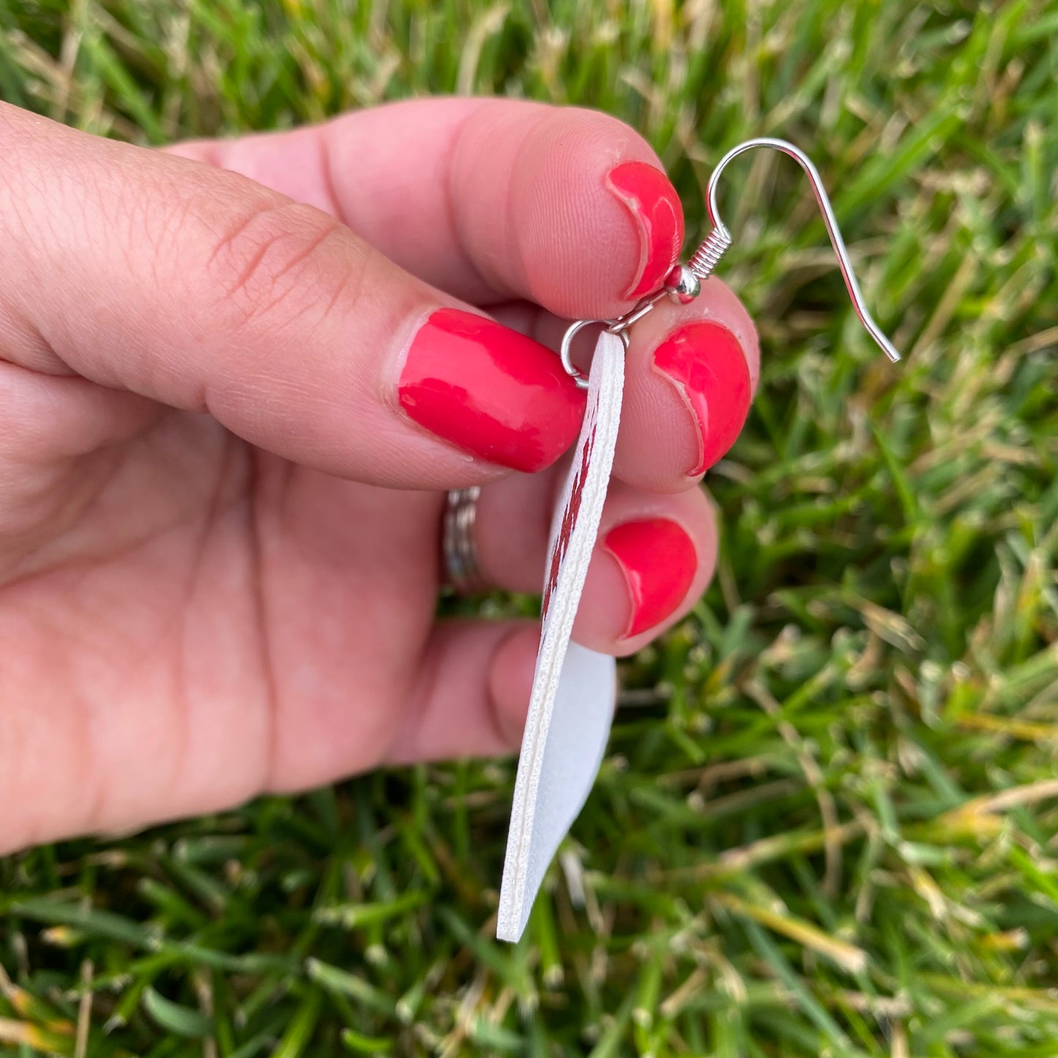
Operator: Say the depth of the silver ring at (463, 542).
A: 78 millimeters
B: 160 millimeters
C: 112 millimeters
D: 229 millimeters
Robot: B
